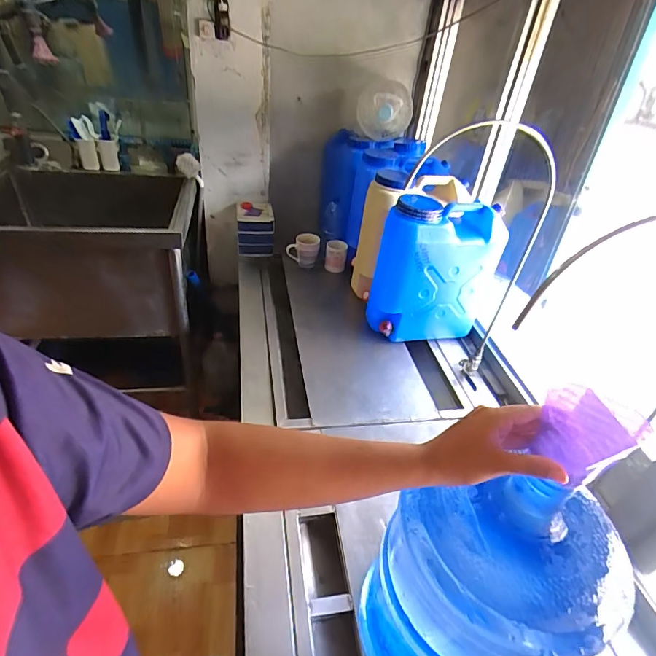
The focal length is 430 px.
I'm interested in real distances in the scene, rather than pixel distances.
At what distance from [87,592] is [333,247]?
4.394 feet

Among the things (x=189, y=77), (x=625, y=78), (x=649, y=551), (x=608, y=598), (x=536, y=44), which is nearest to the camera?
(x=608, y=598)

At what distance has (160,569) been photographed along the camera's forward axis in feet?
4.15

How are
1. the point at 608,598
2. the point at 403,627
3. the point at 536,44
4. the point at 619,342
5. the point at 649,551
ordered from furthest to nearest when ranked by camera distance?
1. the point at 619,342
2. the point at 536,44
3. the point at 649,551
4. the point at 403,627
5. the point at 608,598

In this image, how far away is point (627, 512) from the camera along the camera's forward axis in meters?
0.78

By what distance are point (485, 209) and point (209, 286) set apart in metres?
1.08

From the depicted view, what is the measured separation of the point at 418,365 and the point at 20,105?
1629 mm

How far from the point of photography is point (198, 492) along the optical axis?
0.38 meters

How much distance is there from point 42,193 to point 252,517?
1.42 meters

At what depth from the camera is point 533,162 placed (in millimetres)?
1377

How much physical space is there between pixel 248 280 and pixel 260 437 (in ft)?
4.19

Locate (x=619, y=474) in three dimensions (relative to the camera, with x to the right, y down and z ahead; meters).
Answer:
(0.548, 0.276, 0.797)

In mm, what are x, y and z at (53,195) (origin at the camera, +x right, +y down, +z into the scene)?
(-991, -478, 1534)

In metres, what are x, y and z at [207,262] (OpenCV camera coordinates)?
(-0.485, -0.265, 1.709)

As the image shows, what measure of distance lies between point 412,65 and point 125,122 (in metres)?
1.05

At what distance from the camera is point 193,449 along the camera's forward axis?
36.9 cm

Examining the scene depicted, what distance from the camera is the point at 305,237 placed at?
1.50 metres

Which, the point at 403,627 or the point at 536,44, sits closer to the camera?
the point at 403,627

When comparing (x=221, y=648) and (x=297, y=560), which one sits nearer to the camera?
(x=297, y=560)

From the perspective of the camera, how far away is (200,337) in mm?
1784

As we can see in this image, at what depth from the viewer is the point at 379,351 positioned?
125.4cm

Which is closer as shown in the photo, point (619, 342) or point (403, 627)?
point (403, 627)

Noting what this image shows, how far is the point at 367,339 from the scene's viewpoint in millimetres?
1303
